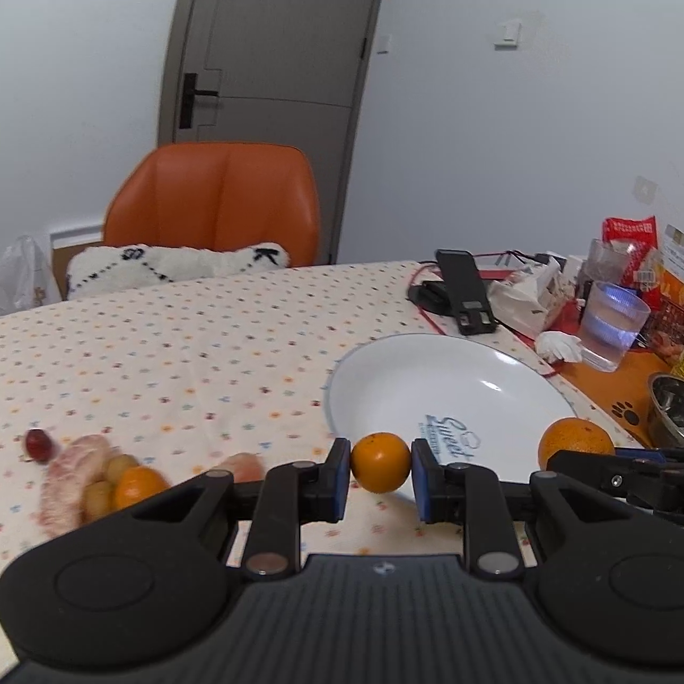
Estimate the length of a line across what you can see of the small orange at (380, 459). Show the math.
Actual span ≈ 2.3 cm
Edge pixels: (380, 432), (380, 492)
Span in the image = 492 − 432 = 60 px
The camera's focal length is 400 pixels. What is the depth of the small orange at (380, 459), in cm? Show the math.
Depth = focal length × actual span ÷ span in the image = 400 × 2.3 ÷ 60 = 15.3 cm
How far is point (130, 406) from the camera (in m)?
0.274
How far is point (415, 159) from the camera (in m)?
1.317
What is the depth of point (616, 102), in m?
0.665
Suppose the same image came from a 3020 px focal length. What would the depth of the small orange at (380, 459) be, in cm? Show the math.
Depth = focal length × actual span ÷ span in the image = 3020 × 2.3 ÷ 60 = 115.8 cm
